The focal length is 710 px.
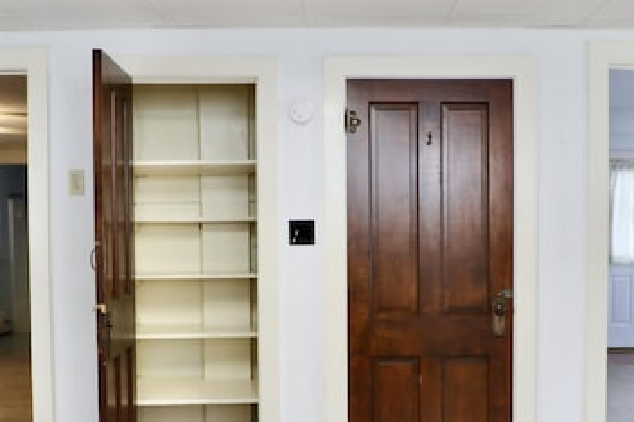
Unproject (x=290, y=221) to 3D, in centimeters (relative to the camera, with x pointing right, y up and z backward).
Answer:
(-12, -5, -332)

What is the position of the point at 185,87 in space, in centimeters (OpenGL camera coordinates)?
(-70, 66, -402)

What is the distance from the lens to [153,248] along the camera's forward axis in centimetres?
398

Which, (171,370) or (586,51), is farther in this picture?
(171,370)

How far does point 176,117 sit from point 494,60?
1.76m

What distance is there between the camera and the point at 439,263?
3261 mm

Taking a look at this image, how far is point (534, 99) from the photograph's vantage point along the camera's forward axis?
324 centimetres

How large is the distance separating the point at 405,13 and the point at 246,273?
4.93ft

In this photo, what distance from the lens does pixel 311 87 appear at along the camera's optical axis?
11.0 feet

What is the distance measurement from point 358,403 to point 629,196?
5.56m

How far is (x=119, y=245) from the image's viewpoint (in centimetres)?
309

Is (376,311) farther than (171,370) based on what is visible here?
No

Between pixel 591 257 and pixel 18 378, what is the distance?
546cm

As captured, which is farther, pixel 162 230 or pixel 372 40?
pixel 162 230

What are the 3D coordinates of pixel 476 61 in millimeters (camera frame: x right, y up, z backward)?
(740, 684, -3263)

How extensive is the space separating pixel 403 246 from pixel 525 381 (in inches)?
33.7

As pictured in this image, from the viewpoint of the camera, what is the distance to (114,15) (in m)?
3.25

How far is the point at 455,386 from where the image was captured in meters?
3.23

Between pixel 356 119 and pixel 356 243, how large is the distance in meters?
0.57

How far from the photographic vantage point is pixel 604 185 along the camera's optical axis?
3.23 meters

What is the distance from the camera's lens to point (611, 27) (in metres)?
3.26
